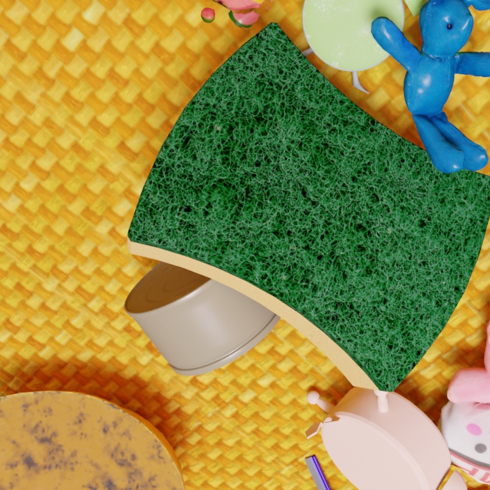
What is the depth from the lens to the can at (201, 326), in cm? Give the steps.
Edge pixels: (160, 263), (238, 357)
True size across the view ≈ 11.2 cm
Size in the image = √((238 - 160)² + (357 - 263)²) = 122 px
Focal length ≈ 620 px
Depth = focal length × true size / size in the image = 620 × 11.2 / 122 = 56.9 cm
